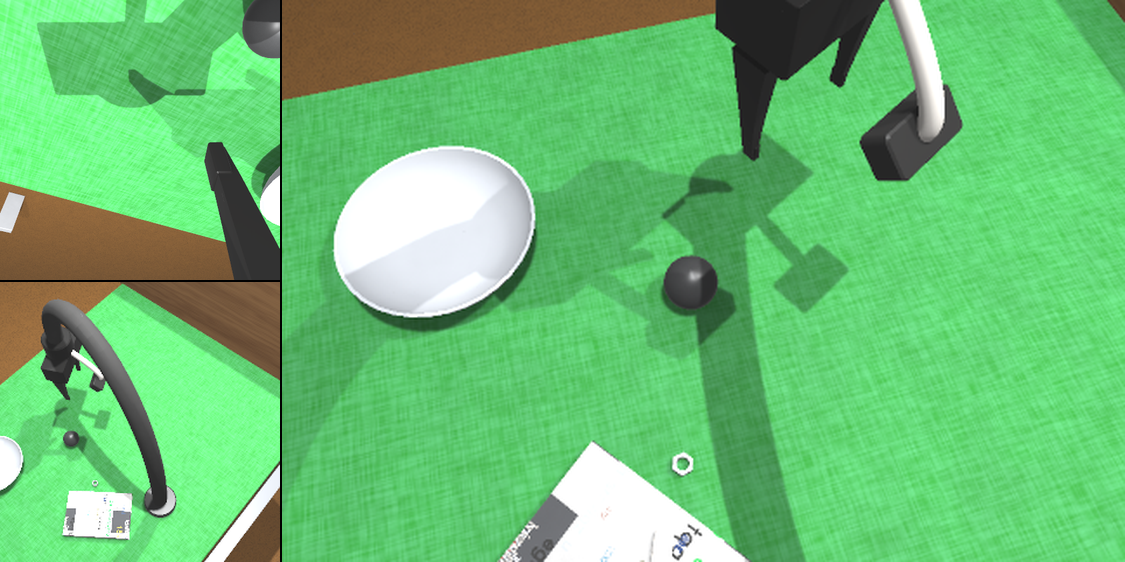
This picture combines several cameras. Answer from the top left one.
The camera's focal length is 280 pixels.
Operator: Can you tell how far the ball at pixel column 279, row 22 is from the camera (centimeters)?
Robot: 17.4
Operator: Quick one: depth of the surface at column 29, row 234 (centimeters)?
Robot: 240.1
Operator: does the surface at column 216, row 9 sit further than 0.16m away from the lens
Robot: Yes.
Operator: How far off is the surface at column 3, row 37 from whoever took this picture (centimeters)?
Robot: 23.3
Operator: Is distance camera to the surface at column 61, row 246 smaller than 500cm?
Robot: Yes.
